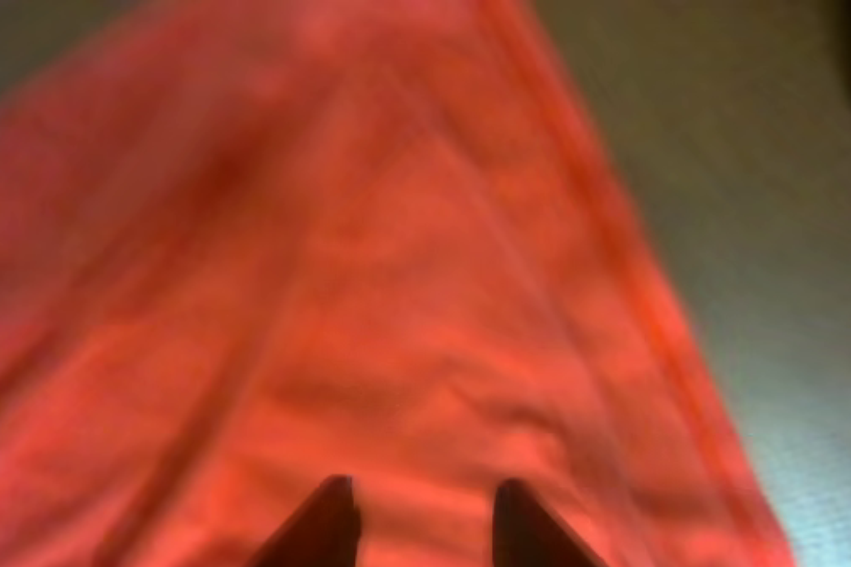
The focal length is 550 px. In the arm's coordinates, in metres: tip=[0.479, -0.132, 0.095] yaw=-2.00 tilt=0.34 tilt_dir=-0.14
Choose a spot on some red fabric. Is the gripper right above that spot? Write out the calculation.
Red fabric: pixel (276, 271)
Where the gripper would land: (451, 376)
Gap right in the picture ≈ -0.061 m
Gap up in the picture ≈ 0.036 m
Picture right, in the arm's axes = (cos(yaw), sin(yaw)) = (cos(-2.00), sin(-2.00)) = (-0.416, -0.909)
Picture up, in the arm's axes = (-sin(yaw), cos(yaw)) = (0.909, -0.416)
Move = gap right × picture right + gap up × picture up = -0.061 × (-0.416, -0.909) + 0.036 × (0.909, -0.416) = (0.058, 0.040) m
New position = tip + move = (0.479, -0.132) + (0.058, 0.040) = (0.537, -0.092) m
Length of the move = √(0.058² + 0.040²) = 0.070 m
Lined up (within 0.02 m)? 0.070 ≥ 0.02, so no
